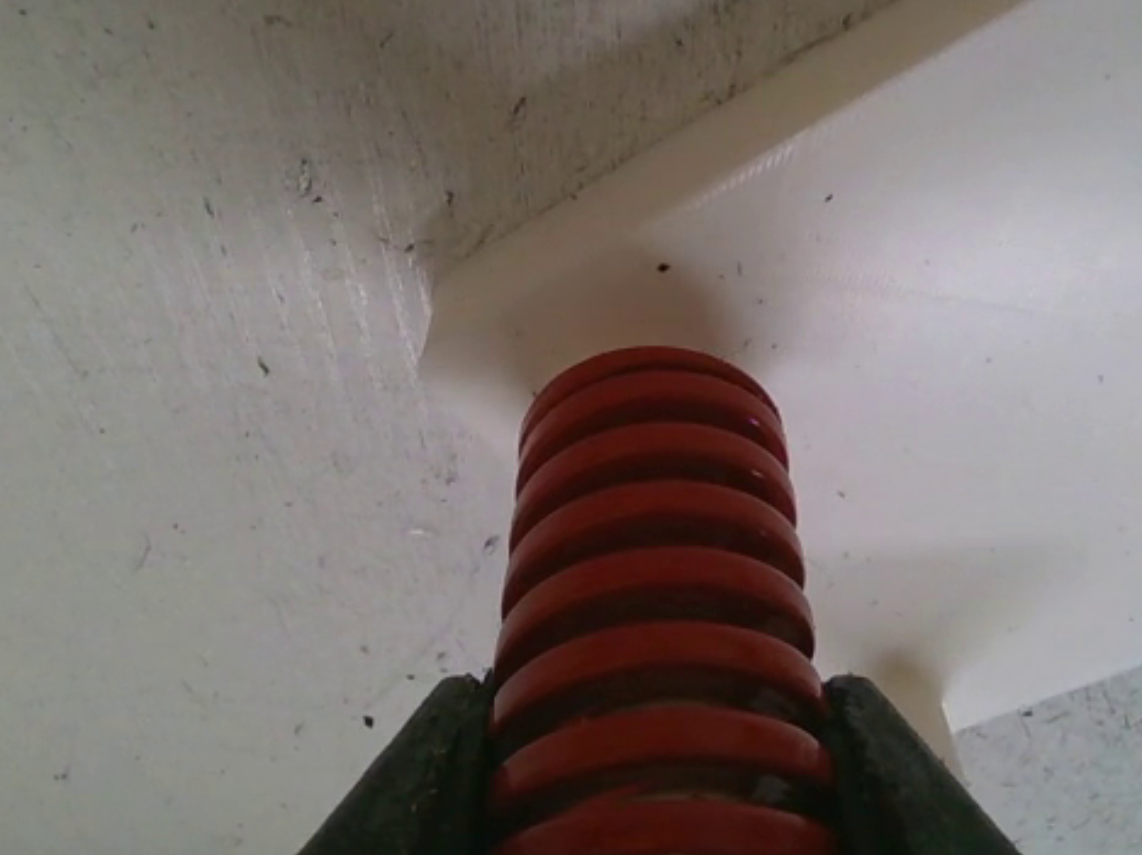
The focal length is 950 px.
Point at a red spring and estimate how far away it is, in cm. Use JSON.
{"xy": [658, 702], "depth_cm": 7.5}
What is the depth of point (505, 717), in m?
0.080
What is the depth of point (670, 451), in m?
0.091
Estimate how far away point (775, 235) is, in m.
0.105
